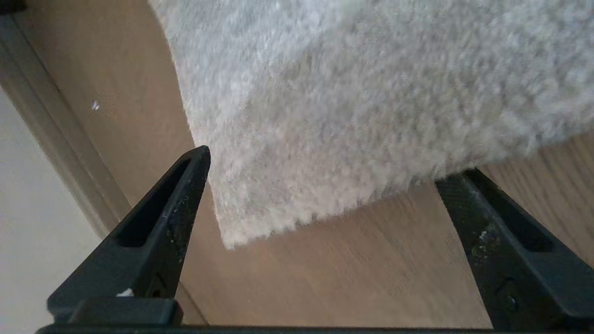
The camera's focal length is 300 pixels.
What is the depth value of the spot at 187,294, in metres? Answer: 0.593 m
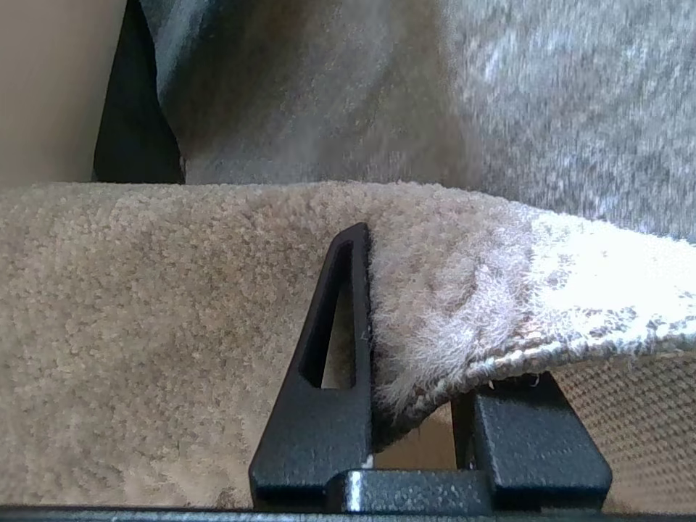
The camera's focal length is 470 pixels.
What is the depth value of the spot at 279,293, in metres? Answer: 0.154 m
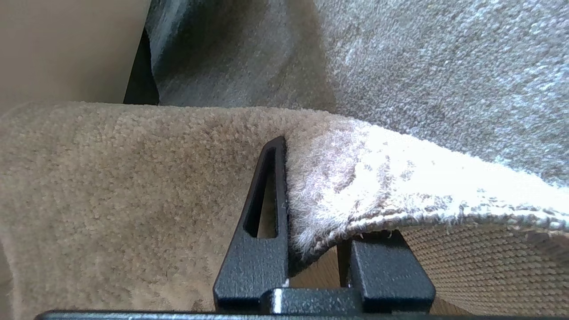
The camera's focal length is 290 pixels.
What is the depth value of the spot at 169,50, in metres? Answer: 0.604 m
